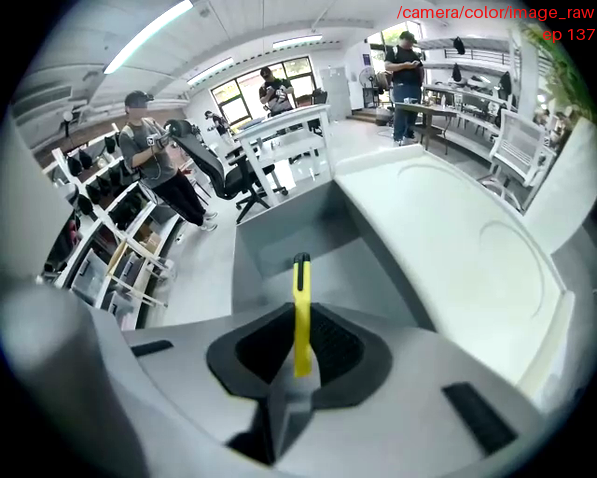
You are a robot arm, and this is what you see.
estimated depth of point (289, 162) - 2.18m.
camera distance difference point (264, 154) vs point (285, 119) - 0.24m.
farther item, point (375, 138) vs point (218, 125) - Point (218, 125).
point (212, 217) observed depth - 1.67m.
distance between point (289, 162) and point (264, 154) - 1.42m.
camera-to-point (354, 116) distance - 3.62m.
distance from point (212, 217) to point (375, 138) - 3.04m.
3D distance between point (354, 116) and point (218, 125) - 4.19m.
